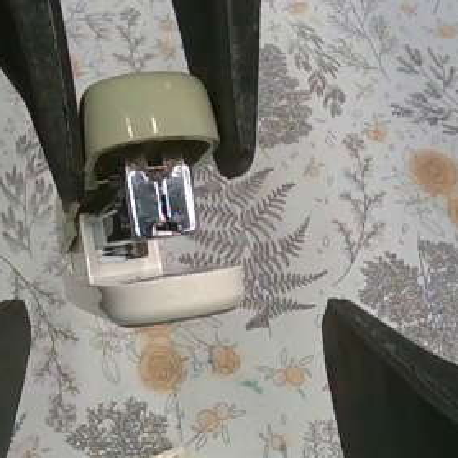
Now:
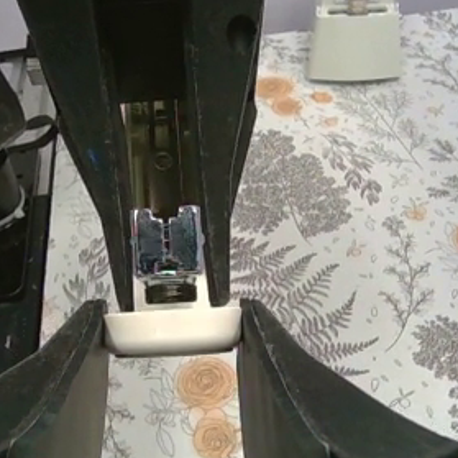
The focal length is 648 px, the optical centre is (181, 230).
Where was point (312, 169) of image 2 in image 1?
[276, 66]
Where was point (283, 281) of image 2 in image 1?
[237, 197]
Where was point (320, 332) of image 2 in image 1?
[271, 259]
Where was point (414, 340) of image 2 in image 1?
[361, 276]
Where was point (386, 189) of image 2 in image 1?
[350, 100]
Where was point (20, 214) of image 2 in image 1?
out of view
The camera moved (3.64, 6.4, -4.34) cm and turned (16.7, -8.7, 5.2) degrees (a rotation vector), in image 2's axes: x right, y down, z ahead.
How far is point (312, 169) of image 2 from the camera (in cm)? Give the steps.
Match in image 1: (276, 66)
Lens distortion: small
With the camera's turn undone = (276, 66) rotated by (-16.7, 8.7, -5.2) degrees = (368, 244)
Parallax in y = 244 − 169 = 75 px
Pixels from centre = 244 − 230 = 14 px
Depth = (focal length × move down − pixels from centre × move ahead) / parallax = (648 × 6.4 − 14 × (-4.34)) / 75 = (4147.2 − (-60.76)) / 75 = 4207.96 / 75 = 56.1 cm
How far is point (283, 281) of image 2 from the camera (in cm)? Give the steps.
Match in image 1: (237, 197)
Lens distortion: small
With the camera's turn undone = (237, 197) rotated by (-16.7, 8.7, -5.2) degrees = (347, 381)
Parallax in y = 381 − 281 = 100 px
Pixels from centre = 381 − 230 = 151 px
Depth = (focal length × move down − pixels from centre × move ahead) / parallax = (648 × 6.4 − 151 × (-4.34)) / 100 = (4147.2 − (-655.34)) / 100 = 4802.54 / 100 = 48.0 cm
